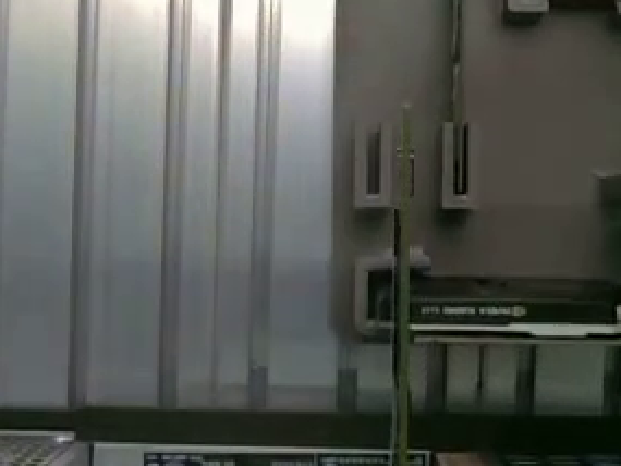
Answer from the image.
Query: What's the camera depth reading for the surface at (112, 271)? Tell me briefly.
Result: Looks like 0.383 m.
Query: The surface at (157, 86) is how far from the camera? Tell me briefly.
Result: Somewhere near 0.383 m.
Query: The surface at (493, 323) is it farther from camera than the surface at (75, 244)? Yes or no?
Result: no
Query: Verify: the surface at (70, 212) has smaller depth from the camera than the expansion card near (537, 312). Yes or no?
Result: no
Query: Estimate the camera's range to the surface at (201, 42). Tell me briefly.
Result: About 0.382 m.
